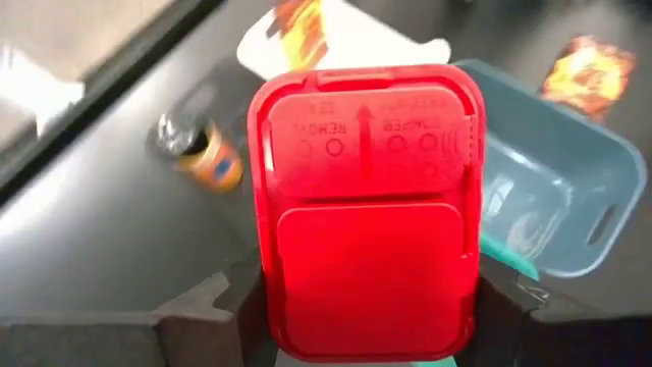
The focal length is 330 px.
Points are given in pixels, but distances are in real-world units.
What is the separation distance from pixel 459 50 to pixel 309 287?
45.1 centimetres

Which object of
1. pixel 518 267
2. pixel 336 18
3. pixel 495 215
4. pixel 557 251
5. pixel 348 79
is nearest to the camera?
pixel 348 79

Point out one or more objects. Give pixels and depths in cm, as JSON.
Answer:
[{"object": "red box", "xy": [367, 204], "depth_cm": 6.8}]

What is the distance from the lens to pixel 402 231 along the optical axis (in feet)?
0.220

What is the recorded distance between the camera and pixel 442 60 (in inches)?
13.07

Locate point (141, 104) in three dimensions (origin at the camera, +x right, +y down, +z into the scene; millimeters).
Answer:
(-257, -112, 447)

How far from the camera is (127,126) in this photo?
1.434 ft

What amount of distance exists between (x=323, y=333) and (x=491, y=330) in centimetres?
3.6

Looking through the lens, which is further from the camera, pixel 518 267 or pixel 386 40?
pixel 386 40

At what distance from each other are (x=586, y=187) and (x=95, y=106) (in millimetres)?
599

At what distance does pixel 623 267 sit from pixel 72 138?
26.40 inches

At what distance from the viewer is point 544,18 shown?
43.8cm

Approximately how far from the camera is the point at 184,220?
38.8 centimetres

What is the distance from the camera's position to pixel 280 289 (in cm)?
7.3

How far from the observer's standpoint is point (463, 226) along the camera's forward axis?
0.066 metres

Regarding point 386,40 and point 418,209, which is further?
point 386,40

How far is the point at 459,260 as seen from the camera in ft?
0.221

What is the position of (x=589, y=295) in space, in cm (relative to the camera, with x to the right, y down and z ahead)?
(26.3, 11.0, 33.0)
